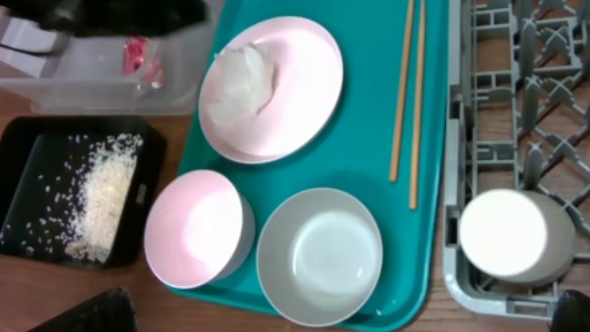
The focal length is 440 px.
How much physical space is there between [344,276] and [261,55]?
10.65 inches

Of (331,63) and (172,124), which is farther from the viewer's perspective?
(172,124)

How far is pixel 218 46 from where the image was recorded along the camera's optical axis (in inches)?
22.69

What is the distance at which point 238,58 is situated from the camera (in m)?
0.542

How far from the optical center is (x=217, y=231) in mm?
486

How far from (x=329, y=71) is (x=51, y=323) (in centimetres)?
43.2

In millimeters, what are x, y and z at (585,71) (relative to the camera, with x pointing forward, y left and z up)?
(358, -257, 83)

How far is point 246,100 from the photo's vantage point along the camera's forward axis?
0.528 metres

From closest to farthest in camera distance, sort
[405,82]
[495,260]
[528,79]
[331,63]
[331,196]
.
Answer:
[495,260]
[528,79]
[331,196]
[405,82]
[331,63]

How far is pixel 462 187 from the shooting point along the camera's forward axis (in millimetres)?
318

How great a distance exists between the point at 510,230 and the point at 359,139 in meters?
0.212

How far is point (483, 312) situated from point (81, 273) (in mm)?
487

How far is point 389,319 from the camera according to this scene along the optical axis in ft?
1.251

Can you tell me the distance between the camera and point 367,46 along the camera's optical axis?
0.485 metres

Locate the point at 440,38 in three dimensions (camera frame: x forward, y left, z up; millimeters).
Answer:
(443, -153, 135)

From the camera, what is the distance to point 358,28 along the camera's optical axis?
0.498m

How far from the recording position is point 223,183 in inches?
18.23

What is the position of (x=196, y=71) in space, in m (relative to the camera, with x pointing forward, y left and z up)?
(0.564, 0.123, 0.120)

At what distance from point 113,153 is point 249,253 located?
0.260 meters

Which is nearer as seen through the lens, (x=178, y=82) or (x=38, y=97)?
(x=178, y=82)

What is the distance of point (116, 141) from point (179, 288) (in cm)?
26.2

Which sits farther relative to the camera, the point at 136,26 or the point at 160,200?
the point at 160,200

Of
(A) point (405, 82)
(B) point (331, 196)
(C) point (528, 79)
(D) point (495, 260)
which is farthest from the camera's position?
(A) point (405, 82)
